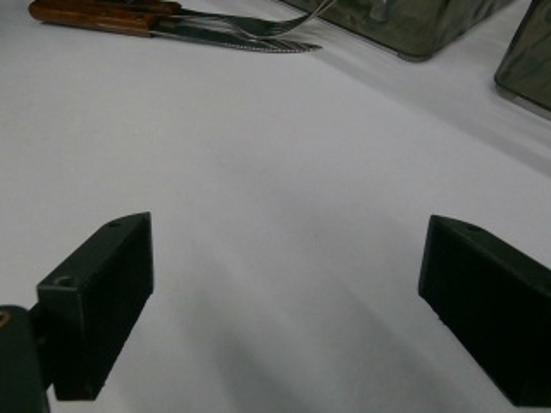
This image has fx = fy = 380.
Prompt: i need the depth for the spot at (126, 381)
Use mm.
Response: 110 millimetres

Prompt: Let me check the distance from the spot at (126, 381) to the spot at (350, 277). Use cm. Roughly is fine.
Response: 8 centimetres

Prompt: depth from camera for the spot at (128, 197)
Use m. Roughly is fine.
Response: 0.15 metres

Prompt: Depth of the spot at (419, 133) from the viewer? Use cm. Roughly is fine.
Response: 16 centimetres

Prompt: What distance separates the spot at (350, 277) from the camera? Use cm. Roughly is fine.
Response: 13 centimetres

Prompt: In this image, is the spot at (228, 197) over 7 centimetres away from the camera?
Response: Yes

